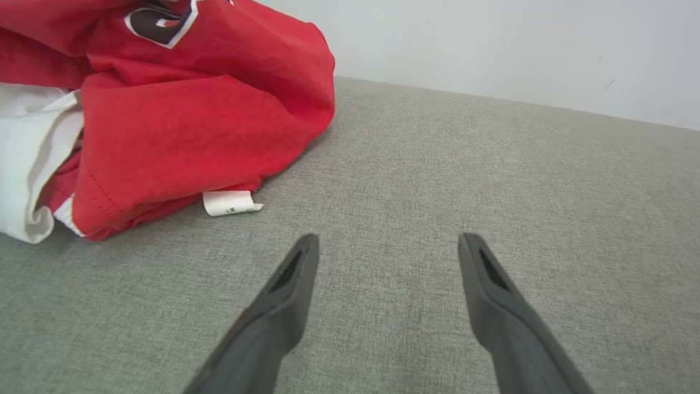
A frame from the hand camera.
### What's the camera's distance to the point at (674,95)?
About 49.4 cm from the camera.

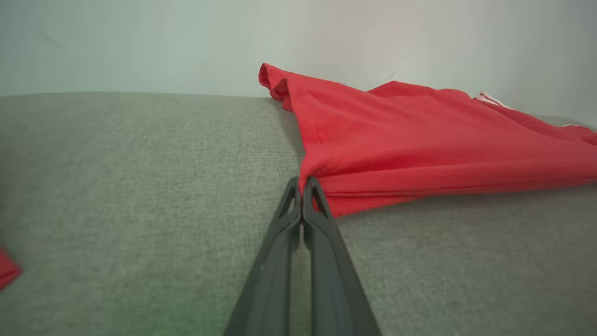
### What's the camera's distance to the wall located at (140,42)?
About 32.4 cm from the camera.

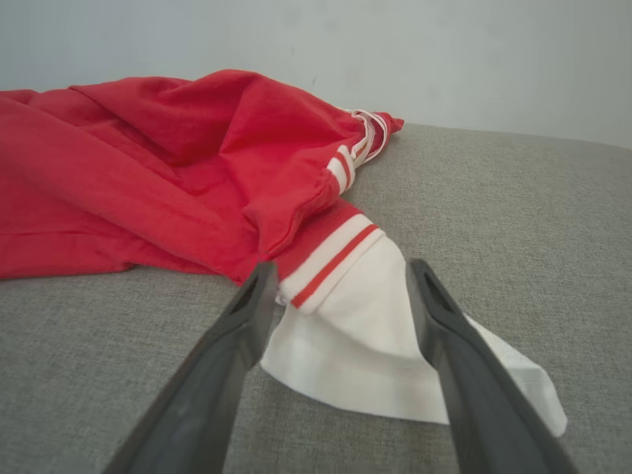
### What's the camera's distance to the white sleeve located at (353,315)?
About 13.9 cm from the camera.

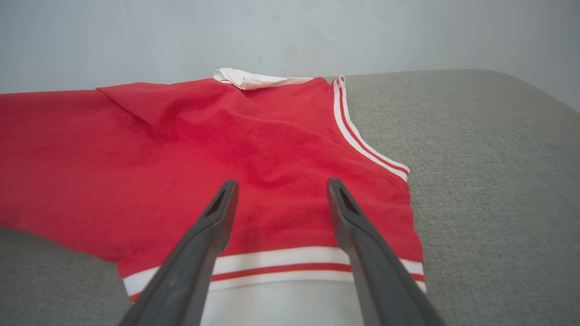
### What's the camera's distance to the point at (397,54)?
About 45.1 cm from the camera.

